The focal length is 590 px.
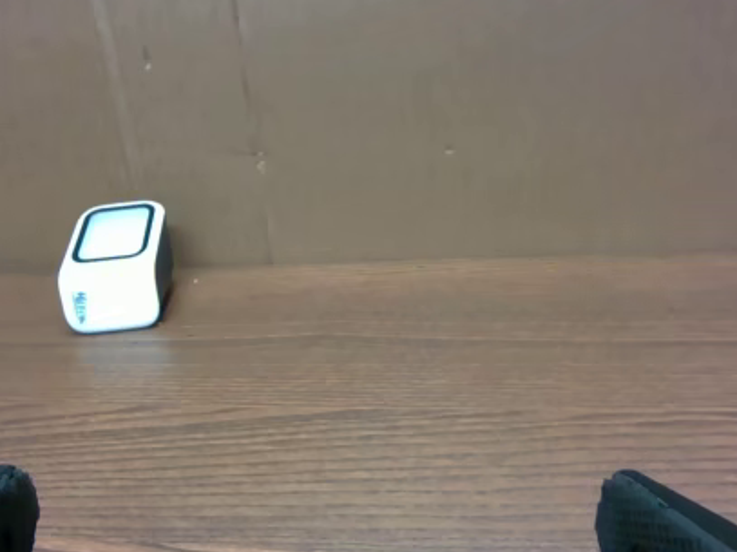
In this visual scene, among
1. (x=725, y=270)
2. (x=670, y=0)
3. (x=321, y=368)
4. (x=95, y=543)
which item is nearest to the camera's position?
(x=95, y=543)

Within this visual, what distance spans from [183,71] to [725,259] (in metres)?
0.551

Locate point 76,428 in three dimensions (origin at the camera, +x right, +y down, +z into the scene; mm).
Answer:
(-209, 109, 403)

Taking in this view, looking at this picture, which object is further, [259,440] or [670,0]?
[670,0]

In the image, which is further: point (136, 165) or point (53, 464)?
point (136, 165)

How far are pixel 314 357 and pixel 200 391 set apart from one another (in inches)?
3.67

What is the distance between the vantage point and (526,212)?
59.6cm

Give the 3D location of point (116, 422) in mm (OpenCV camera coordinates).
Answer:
(-180, 105, 406)

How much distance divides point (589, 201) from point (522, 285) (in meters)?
0.109

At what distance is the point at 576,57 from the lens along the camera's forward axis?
0.533 m

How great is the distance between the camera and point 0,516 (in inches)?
3.17

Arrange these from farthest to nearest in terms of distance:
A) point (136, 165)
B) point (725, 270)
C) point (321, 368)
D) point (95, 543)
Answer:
point (136, 165)
point (725, 270)
point (321, 368)
point (95, 543)

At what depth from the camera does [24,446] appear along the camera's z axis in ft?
1.272

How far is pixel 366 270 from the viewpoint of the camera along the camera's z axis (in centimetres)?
61.4

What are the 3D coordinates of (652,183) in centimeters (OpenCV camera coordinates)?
(26.5, -8.6, 57.2)

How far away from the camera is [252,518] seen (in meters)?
0.323

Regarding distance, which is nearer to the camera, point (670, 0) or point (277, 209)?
point (670, 0)

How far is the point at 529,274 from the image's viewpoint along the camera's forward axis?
0.579 m

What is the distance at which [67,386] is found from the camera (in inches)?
17.80

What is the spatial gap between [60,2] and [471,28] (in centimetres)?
39.5

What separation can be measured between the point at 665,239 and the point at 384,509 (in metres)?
0.420

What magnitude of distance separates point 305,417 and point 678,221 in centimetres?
41.3

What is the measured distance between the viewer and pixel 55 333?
0.533 m
